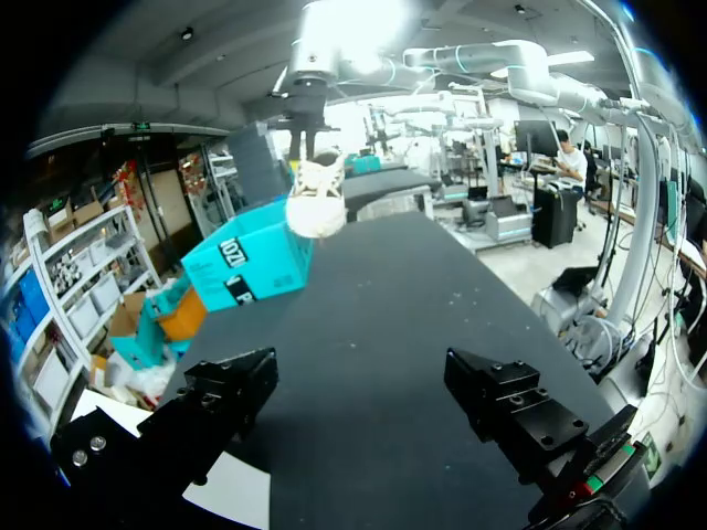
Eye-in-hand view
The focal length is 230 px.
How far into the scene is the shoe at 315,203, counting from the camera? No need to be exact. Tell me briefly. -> The scene depth at the shoe at 315,203 is 349 mm.
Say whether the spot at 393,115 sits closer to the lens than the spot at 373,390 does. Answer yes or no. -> no
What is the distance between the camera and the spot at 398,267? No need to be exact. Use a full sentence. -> Looking through the camera, the spot at 398,267 is about 513 mm away.
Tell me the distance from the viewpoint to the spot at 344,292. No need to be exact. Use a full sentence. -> In this image, the depth of the spot at 344,292 is roughly 476 mm.
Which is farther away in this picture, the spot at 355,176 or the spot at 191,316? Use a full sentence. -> Between the spot at 355,176 and the spot at 191,316, the object deeper in the scene is the spot at 355,176.
